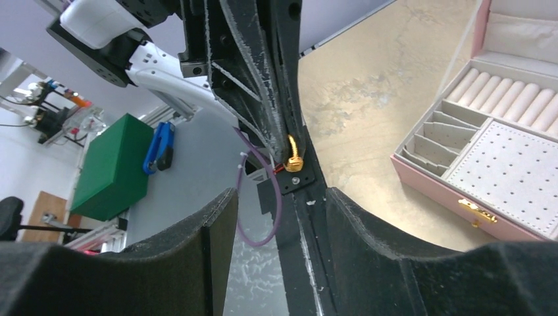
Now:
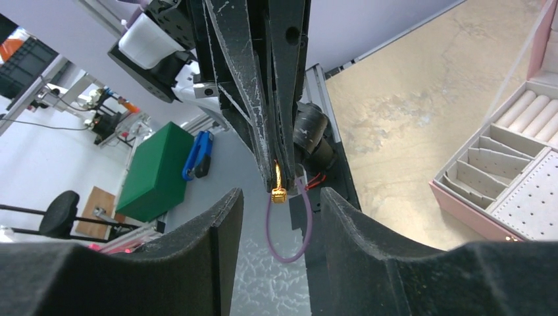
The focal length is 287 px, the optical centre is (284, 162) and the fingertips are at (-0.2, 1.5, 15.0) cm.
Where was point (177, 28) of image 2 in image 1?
[138, 2]
